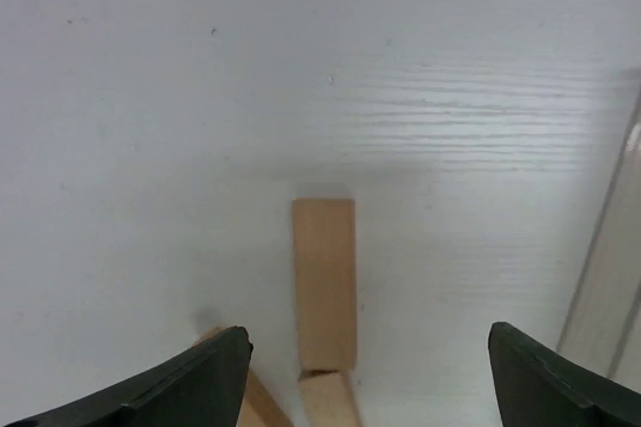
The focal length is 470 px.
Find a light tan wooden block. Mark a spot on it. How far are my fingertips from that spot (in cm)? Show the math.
Where the fingertips would meet: at (368, 335), depth ~ 14.9 cm
Light tan wooden block: at (323, 221), depth ~ 24.6 cm
Forward = object depth - fingertip depth = 24.6 - 14.9 = 9.7 cm
Right of the fingertips ~ -2.7 cm
Down from the fingertips ~ -4.6 cm
Straight-line distance = sqrt(forward**2 + right**2 + down**2) = sqrt(9.7**2 + (-2.7)**2 + (-4.6)**2) = 11.1 cm
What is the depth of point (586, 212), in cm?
24.9
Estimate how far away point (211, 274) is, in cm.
26.0
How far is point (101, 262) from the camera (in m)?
0.260
